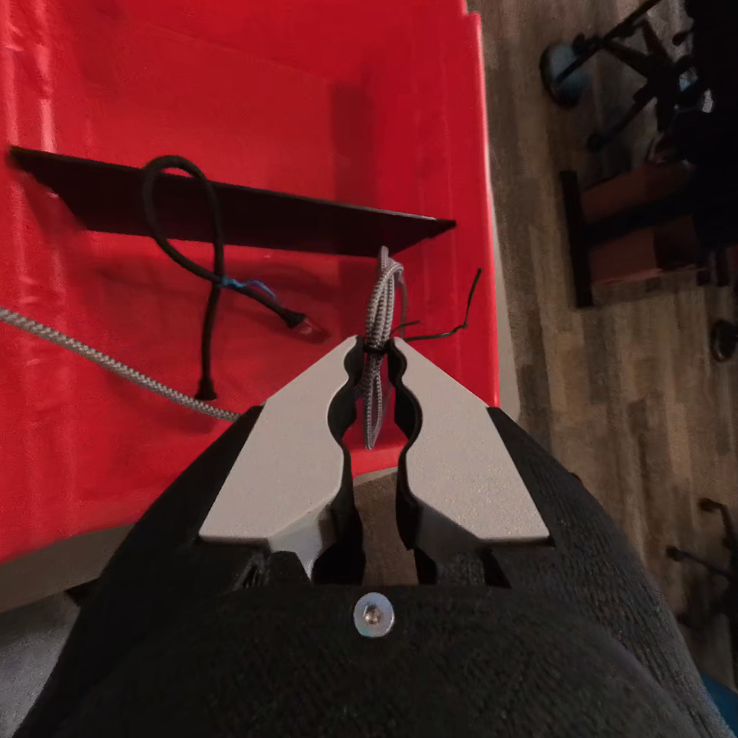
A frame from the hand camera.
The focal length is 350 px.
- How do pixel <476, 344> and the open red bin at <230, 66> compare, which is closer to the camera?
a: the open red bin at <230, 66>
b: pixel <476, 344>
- b
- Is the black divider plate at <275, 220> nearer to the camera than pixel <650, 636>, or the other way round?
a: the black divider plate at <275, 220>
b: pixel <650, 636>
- b
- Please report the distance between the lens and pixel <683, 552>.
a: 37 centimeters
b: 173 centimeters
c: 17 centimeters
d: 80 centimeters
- b
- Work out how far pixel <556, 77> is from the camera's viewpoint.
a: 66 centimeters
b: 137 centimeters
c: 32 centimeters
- b
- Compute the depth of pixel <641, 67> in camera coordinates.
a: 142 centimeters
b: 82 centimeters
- a
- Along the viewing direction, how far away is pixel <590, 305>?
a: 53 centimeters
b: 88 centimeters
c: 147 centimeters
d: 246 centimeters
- c
